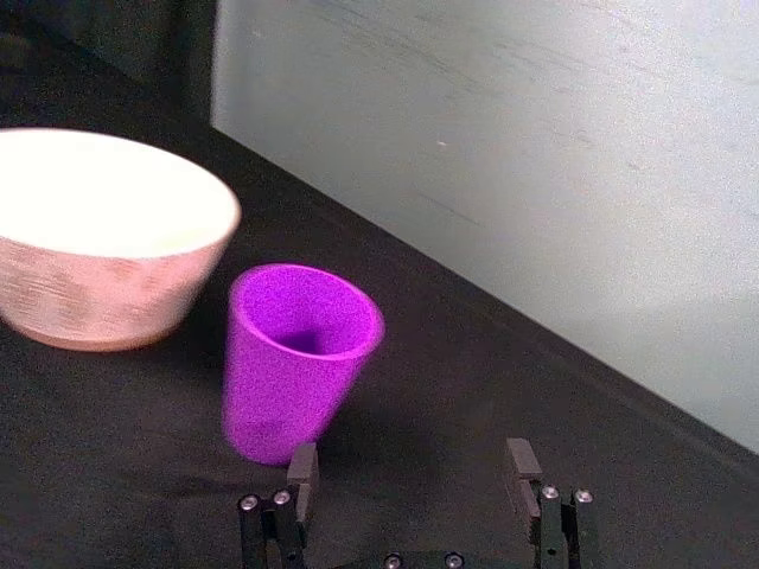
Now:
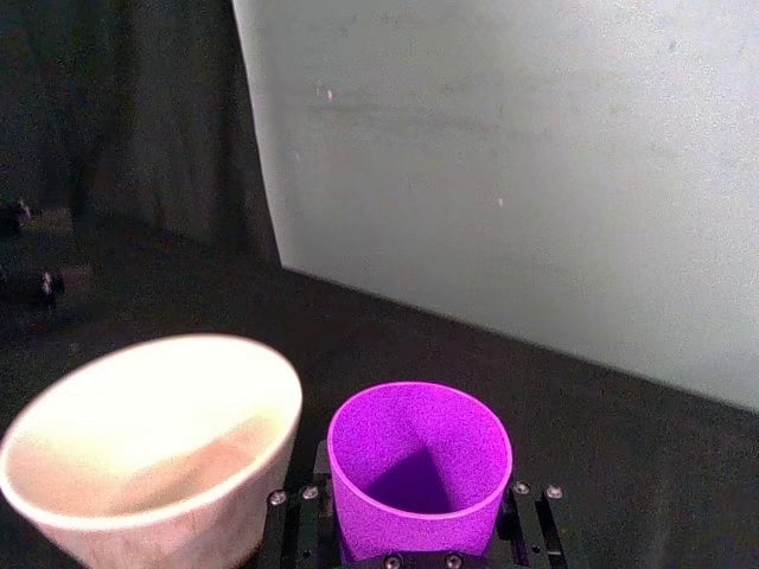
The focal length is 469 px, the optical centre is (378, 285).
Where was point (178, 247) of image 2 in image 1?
[109, 78]
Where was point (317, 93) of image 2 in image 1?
out of view
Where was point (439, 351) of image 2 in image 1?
[352, 241]
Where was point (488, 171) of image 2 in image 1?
[437, 109]
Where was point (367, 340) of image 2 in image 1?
[289, 215]
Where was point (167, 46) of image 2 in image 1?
out of view
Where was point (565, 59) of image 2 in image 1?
[535, 26]
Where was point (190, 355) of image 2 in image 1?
[127, 157]
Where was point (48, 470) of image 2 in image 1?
out of view
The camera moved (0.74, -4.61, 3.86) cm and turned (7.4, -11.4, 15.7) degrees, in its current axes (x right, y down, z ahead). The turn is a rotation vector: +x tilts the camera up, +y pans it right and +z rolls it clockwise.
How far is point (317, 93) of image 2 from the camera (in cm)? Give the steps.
In image 1: out of view, so can't triangulate
Depth by eye: about 81.9 cm
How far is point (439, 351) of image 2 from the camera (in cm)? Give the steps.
In image 1: (352, 241)
Lens distortion: small
Corrected for the turn = (352, 241) rotated by (-7.4, 11.4, -15.7) degrees = (442, 297)
Shift in y = 297 - 351 = -54 px
Pixels from centre = 297 - 285 = 12 px
Depth = (focal length * move down - pixels from centre * move ahead) / shift = (469 * (-4.61) - 12 * 3.86) / (-54) = (-2162.09 - 46.32) / (-54) = -2208.41 / (-54) = 40.9 cm
